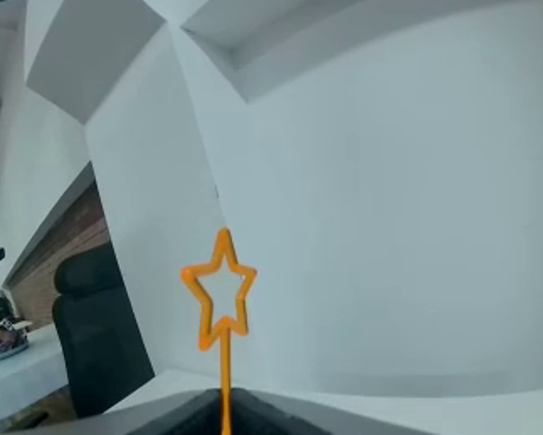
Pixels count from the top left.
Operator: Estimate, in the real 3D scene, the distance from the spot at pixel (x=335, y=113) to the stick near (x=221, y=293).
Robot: I'd say 0.393 metres.
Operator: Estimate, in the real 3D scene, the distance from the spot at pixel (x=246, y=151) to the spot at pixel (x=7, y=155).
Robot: About 2.190 metres.
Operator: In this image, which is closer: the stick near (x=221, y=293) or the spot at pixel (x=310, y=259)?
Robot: The closer one is the stick near (x=221, y=293).
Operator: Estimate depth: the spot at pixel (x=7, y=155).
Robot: Maybe 1.374 metres.
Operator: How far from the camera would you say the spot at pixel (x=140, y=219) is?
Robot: Around 0.511 metres.
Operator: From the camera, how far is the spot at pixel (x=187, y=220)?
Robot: 0.441 metres, roughly.
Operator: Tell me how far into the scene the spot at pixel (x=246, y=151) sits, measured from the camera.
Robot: The camera is 0.503 metres from the spot at pixel (x=246, y=151).
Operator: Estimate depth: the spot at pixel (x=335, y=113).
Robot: Approximately 0.483 metres.
